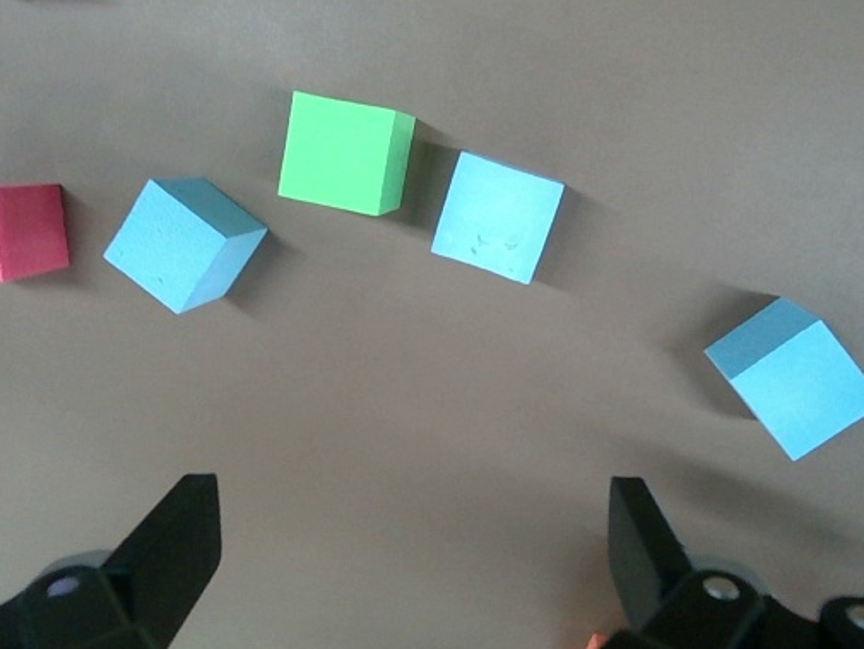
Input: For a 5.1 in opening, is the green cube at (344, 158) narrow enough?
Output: yes
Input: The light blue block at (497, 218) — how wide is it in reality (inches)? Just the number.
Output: 2.4
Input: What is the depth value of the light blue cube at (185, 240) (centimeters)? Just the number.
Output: 39.7
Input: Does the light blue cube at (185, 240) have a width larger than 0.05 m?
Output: yes
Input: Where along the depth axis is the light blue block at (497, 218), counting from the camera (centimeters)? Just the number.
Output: 37.3
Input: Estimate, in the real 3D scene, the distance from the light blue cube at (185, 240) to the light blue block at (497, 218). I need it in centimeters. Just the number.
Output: 18.7
